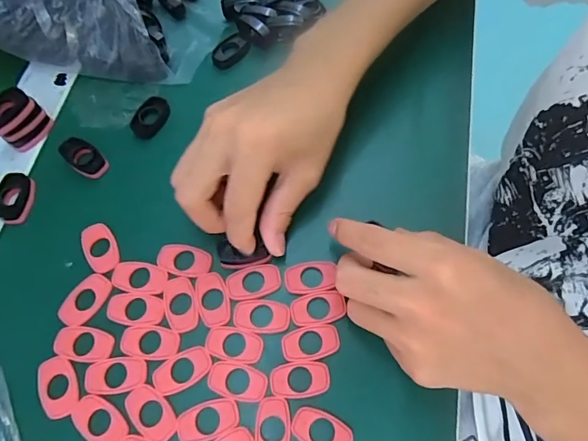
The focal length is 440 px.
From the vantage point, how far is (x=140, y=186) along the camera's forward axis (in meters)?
0.30

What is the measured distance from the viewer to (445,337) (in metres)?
0.20

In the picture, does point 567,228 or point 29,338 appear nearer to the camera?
point 29,338

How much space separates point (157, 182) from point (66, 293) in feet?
0.29

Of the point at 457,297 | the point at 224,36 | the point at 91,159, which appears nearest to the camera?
the point at 457,297

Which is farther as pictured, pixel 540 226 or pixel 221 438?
pixel 540 226

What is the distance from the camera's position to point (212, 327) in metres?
0.25

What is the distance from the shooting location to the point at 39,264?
277mm

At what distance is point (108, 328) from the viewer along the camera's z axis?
25.7 centimetres

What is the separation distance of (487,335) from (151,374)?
0.581 ft

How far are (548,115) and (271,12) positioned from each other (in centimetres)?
21.5

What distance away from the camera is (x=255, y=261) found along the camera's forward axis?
0.27 m

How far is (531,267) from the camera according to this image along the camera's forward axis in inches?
12.83

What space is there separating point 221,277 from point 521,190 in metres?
0.23

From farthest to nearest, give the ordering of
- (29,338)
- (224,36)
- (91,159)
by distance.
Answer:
(224,36), (91,159), (29,338)

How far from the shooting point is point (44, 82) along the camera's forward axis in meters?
0.34

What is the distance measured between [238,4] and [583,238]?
1.019 ft

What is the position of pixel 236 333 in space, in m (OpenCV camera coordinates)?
(-0.032, 0.064, 0.251)

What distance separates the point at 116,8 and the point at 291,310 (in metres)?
0.23

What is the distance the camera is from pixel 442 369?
208mm

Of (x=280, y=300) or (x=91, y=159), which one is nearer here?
(x=280, y=300)

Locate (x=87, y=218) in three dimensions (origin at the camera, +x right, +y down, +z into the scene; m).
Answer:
(-0.131, -0.001, 0.288)

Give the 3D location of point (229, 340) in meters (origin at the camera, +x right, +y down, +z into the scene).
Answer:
(-0.037, 0.068, 0.250)
